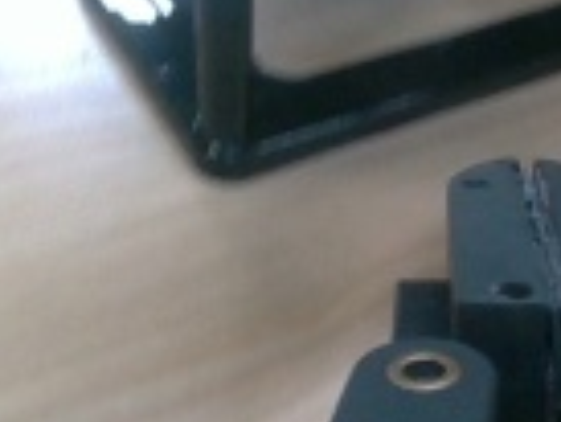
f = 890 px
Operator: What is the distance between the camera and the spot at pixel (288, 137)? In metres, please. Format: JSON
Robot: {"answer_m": 0.307}
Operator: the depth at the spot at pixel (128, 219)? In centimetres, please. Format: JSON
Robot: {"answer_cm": 29.6}
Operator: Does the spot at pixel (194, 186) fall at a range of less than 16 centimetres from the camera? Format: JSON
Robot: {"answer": false}
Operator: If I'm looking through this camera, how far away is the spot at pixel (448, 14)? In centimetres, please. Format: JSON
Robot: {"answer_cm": 37.5}
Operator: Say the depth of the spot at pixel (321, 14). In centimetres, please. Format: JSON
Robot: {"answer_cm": 36.9}
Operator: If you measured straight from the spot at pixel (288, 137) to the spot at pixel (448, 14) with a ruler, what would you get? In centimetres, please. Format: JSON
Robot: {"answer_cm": 11.3}
